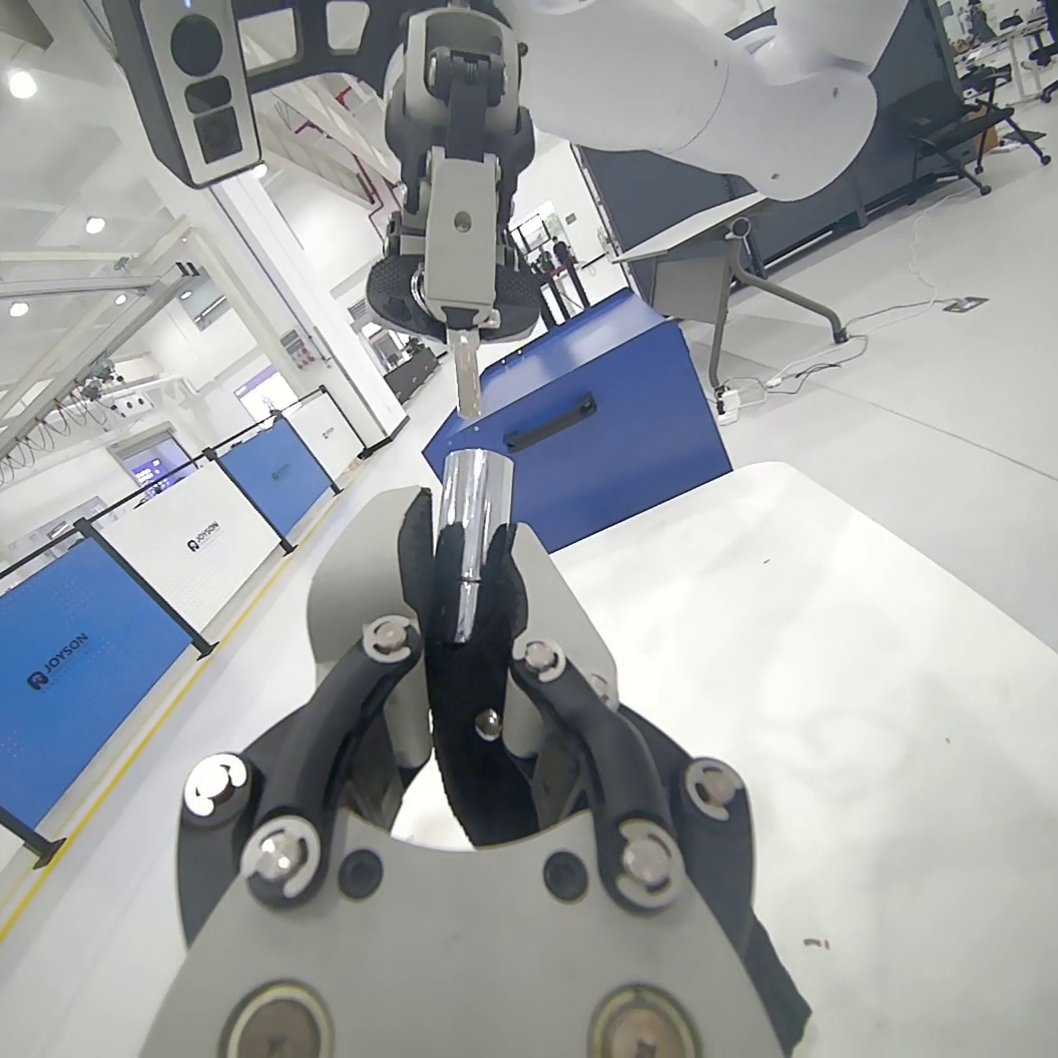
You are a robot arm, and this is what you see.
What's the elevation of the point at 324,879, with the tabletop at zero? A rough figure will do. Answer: Its height is 0.30 metres.
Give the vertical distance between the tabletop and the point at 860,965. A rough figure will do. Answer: Its height is 0.00 metres.
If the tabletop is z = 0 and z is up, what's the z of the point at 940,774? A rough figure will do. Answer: Its height is 0.00 metres.
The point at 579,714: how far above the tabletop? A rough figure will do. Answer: It's 0.28 metres up.
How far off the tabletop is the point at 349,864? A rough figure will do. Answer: It's 0.30 metres up.
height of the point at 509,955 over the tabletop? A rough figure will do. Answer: Its height is 0.28 metres.
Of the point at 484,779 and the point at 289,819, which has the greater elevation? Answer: It's the point at 289,819.
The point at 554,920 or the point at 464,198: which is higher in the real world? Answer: It's the point at 464,198.
